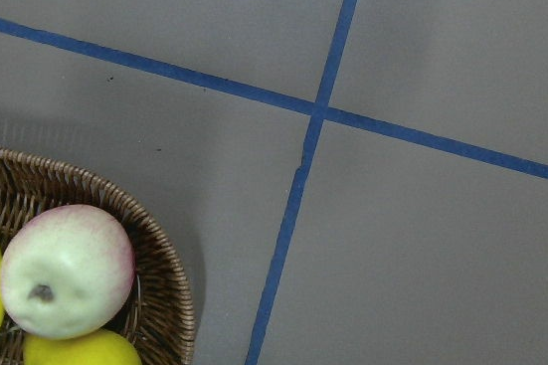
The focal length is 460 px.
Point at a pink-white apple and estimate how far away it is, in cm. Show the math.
Pixel: (68, 269)
Opposite edges: (0, 272), (133, 272)
Apparent size = 133 - 0 = 133 px
True size: about 7.7 cm
Distance from the camera = focal length * true size / apparent size = 460 * 7.7 / 133 = 26.6 cm
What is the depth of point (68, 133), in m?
0.345
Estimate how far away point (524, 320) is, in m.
0.348
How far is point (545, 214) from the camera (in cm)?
34.5
